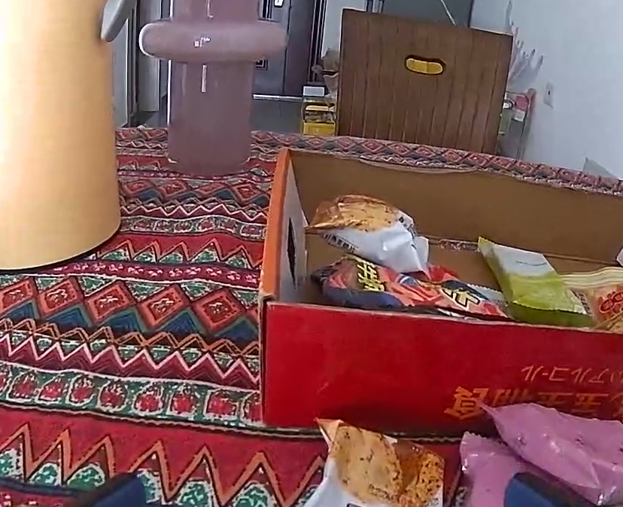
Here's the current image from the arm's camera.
Which is the more distant of pixel <529, 154> and the tall yellow thermos jug at pixel <34, 87>?
Answer: pixel <529, 154>
If I'm looking through this camera, how far away is pixel <413, 1> (centimeters)? A rough figure will do. Just the number.
Answer: 292
pixel <247, 219> further from lens than pixel <271, 488>
Answer: yes
Pixel <46, 128> vs the open red cardboard box at pixel <486, 365>: is the first one nearer the camera?
Answer: no
Can you estimate how far the open red cardboard box at pixel <486, 365> is from the tall yellow thermos jug at pixel <34, 87> (centimeters)? A rough figure will do. Just the number.
Answer: 32
The pink vase at pixel <211, 71> — depth (centimeters)? A rough figure will do. Just the number.
Answer: 53
Who is nearer to the camera, pixel <338, 209> or pixel <329, 53>?
Answer: pixel <338, 209>
